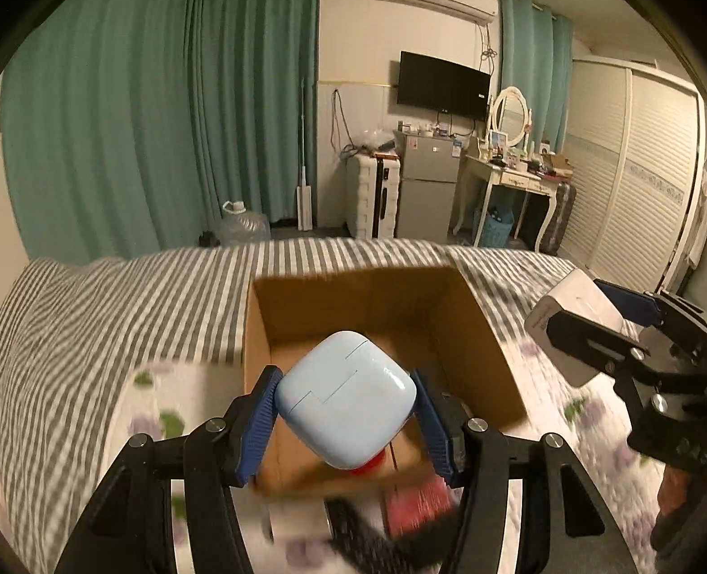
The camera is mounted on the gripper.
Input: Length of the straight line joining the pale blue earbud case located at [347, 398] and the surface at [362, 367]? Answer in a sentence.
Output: The real-world distance between the pale blue earbud case located at [347, 398] and the surface at [362, 367] is approximately 1.3 cm.
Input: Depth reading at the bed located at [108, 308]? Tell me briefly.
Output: The depth of the bed located at [108, 308] is 33.1 cm.
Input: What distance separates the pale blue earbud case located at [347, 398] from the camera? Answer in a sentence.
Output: The pale blue earbud case located at [347, 398] has a depth from the camera of 9.6 cm.
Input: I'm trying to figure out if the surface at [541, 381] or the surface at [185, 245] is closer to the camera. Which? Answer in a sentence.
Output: From the camera's viewpoint, the closer of the surface at [541, 381] and the surface at [185, 245] is the surface at [541, 381].
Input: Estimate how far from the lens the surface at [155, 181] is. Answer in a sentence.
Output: The distance between the lens and the surface at [155, 181] is 118.0 cm.
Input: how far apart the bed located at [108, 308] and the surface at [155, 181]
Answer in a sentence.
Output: The distance from the bed located at [108, 308] to the surface at [155, 181] is 126.7 cm.
